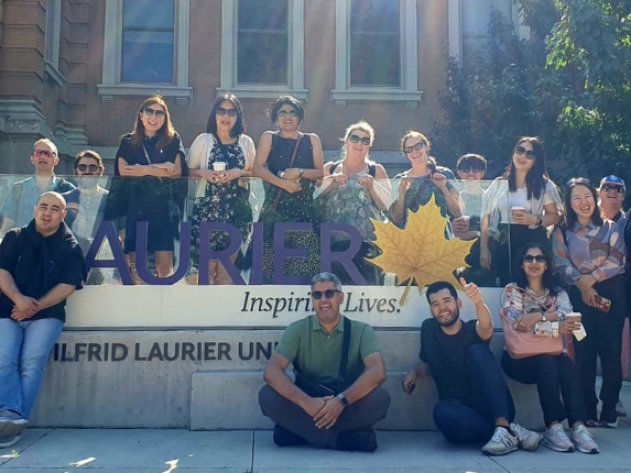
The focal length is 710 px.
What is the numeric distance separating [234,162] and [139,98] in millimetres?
8772

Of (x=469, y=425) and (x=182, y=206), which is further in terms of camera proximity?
(x=182, y=206)

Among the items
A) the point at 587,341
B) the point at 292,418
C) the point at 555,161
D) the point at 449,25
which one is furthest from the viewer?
the point at 449,25

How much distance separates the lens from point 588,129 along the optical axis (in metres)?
8.40

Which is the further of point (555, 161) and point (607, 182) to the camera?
point (555, 161)

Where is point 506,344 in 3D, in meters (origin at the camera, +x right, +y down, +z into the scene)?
(1.46, 0.84, 5.60)

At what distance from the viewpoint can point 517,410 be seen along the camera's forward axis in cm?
584

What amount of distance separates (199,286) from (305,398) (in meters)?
1.66

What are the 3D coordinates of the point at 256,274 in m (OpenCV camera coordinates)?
(-0.51, 0.33, 6.08)

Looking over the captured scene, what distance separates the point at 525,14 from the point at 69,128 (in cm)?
884

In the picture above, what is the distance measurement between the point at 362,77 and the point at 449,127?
3.22 m

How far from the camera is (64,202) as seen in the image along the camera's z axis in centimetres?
539

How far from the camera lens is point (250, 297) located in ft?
19.7

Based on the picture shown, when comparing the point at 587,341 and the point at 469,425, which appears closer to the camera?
the point at 469,425

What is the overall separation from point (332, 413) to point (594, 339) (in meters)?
2.50

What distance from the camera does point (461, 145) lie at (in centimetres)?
1201

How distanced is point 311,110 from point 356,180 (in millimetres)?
8647

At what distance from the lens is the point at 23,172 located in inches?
485

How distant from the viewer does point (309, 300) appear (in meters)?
6.07

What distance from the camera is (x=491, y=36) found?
41.2ft

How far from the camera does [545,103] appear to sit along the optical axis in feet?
33.1

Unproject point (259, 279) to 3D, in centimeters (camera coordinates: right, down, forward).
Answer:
(-48, 37, 607)

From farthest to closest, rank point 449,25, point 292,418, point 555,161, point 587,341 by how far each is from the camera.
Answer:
point 449,25 > point 555,161 > point 587,341 > point 292,418
